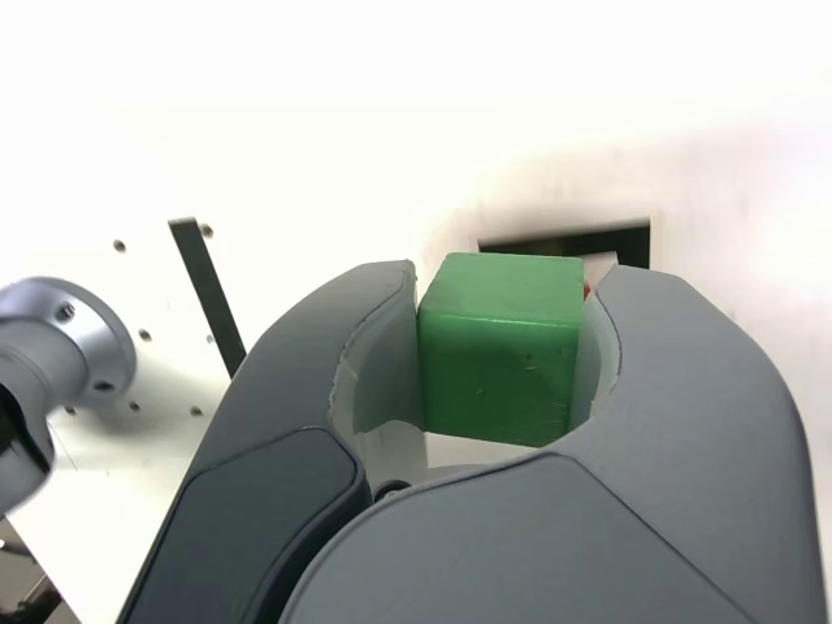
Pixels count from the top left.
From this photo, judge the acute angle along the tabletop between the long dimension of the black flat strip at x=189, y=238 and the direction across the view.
79 degrees
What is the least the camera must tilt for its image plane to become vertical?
63 degrees
